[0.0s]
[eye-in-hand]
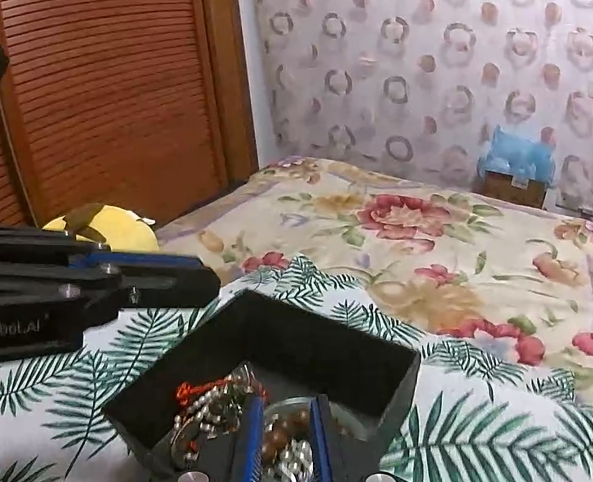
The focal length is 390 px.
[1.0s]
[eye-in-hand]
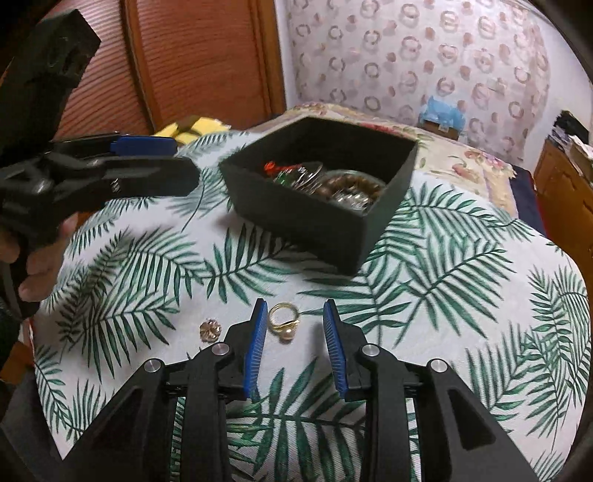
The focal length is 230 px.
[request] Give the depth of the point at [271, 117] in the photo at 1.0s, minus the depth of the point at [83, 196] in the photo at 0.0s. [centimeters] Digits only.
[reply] 30.9
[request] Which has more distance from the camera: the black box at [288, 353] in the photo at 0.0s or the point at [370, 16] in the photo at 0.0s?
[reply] point at [370, 16] in the photo at 0.0s
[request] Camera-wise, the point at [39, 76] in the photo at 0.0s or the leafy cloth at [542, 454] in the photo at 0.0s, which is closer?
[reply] leafy cloth at [542, 454] in the photo at 0.0s
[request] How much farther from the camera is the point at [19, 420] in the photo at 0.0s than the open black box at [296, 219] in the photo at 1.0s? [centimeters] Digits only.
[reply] 8.2
